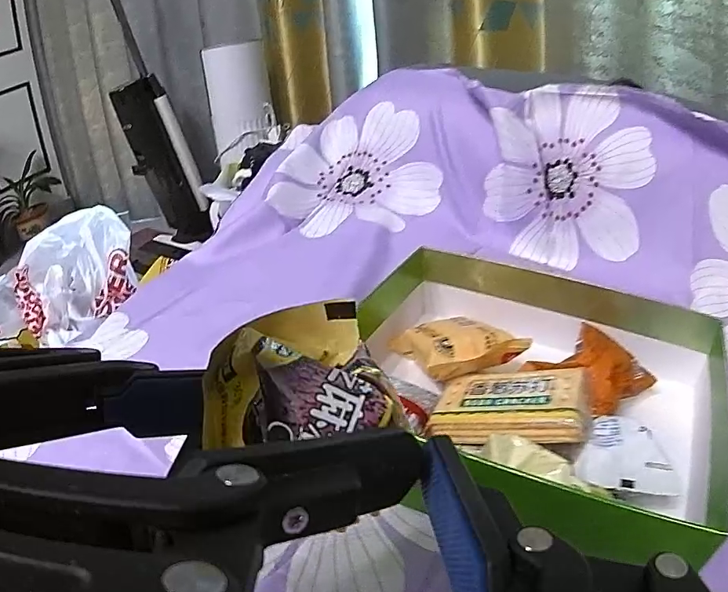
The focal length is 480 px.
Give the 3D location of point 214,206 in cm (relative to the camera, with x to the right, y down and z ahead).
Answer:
(-23.6, -14.4, 73.5)

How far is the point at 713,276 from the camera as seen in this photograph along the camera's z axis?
42.8 centimetres

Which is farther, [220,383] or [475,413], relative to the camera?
[475,413]

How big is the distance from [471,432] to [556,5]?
2.995ft

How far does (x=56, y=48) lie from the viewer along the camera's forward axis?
5.334 feet

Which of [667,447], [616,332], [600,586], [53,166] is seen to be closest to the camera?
[600,586]

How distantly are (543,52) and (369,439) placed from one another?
104.3 centimetres

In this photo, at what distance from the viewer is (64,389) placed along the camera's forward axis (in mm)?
104

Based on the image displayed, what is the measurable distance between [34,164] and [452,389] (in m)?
2.403

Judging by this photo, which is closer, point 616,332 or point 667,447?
point 667,447

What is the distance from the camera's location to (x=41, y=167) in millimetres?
1940

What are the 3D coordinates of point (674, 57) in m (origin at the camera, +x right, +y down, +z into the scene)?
(0.617, -0.472, 0.716)

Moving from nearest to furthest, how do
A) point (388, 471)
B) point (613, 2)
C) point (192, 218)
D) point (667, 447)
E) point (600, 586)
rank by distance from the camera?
point (600, 586), point (388, 471), point (667, 447), point (613, 2), point (192, 218)

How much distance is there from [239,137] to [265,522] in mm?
1194

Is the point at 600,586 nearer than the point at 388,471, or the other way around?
the point at 600,586

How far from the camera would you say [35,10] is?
155.1 cm

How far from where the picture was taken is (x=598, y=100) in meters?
0.495

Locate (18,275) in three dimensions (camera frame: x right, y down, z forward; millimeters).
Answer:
(-606, -44, 692)

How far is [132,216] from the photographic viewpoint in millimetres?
1913

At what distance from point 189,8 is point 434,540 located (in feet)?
4.993

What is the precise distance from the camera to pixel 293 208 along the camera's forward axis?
24.85 inches

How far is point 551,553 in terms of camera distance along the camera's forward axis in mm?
69

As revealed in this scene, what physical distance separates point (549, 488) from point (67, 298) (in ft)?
2.608
